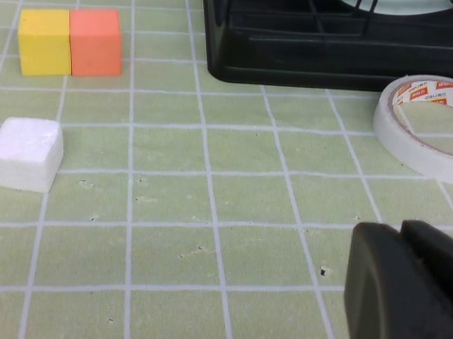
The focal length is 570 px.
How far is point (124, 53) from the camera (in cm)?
47.0
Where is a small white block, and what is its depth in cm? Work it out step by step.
Pixel: (26, 153)
Edges: (20, 190), (30, 118)
Size in pixels = sqrt((30 - 20)**2 + (190 - 118)**2) = 73 px
True size ~ 4.4 cm
Depth = focal length * true size / size in pixels = 570 * 4.4 / 73 = 34.4 cm
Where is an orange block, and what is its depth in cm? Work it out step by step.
Pixel: (95, 42)
Edges: (95, 9), (95, 76)
Size in pixels = 76 - 9 = 67 px
True size ~ 5.1 cm
Depth = focal length * true size / size in pixels = 570 * 5.1 / 67 = 43.4 cm
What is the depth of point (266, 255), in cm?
31.9
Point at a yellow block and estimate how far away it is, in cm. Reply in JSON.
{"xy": [44, 42], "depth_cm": 41.7}
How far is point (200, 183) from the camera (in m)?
0.36
